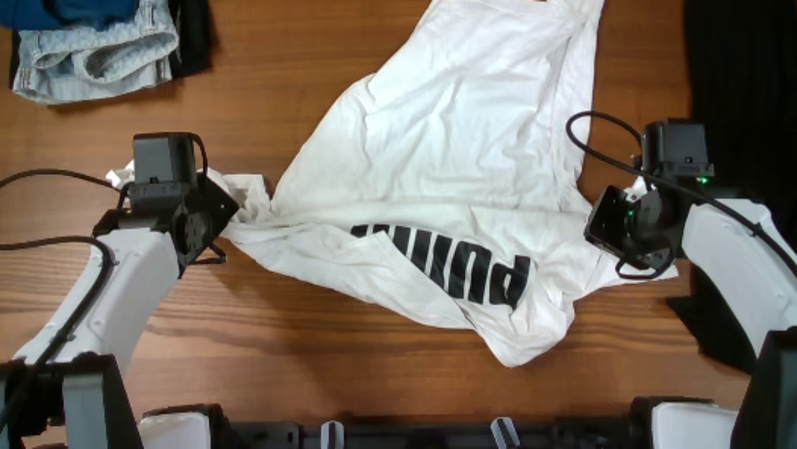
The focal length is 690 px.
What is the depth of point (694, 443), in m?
0.598
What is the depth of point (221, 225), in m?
0.808
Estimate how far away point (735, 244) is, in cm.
54.6
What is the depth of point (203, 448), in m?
0.660
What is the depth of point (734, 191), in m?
0.616
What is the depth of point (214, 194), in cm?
80.5
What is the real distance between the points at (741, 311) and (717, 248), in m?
0.061
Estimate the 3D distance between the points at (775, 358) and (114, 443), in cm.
41.5
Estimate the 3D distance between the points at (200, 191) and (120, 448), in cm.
40.6
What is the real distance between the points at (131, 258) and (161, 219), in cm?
6.4
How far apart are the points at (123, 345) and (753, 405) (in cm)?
43.8
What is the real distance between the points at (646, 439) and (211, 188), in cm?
54.2
